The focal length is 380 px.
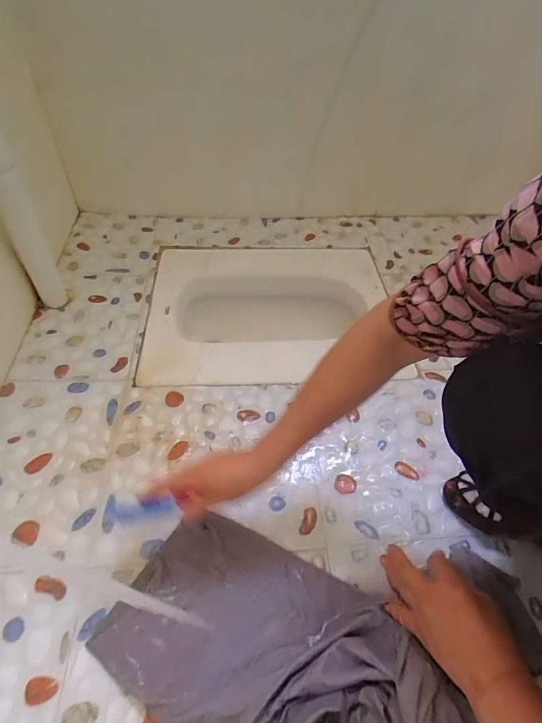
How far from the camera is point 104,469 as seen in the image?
558 mm

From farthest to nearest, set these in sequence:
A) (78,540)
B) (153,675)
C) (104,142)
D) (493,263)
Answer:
(104,142)
(78,540)
(153,675)
(493,263)

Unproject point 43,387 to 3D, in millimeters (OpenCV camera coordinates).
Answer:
(-381, 43, 641)

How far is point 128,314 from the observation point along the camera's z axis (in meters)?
0.78

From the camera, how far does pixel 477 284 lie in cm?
29.5

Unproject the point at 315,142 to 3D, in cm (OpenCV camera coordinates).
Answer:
(9.0, -44.3, 77.5)

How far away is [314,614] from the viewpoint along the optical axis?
0.45 m

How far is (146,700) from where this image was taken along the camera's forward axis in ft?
1.26

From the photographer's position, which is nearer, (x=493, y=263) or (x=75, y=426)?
(x=493, y=263)

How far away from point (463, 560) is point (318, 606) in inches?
7.84

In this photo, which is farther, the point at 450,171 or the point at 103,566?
the point at 450,171

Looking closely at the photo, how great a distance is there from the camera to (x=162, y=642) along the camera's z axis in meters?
0.42

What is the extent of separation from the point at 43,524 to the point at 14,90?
75.3 cm

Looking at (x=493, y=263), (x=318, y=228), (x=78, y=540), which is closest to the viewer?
(x=493, y=263)

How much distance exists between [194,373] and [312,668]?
456 mm

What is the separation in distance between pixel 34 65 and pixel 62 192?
0.814ft

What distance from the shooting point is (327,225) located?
1.04 metres

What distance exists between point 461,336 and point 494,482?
0.404ft

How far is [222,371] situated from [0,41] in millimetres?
724

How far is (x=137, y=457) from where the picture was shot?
0.58m

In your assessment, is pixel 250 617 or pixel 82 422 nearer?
pixel 250 617

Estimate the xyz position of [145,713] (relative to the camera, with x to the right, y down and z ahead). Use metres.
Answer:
(-0.125, 0.350, 0.381)

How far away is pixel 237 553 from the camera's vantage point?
490 mm
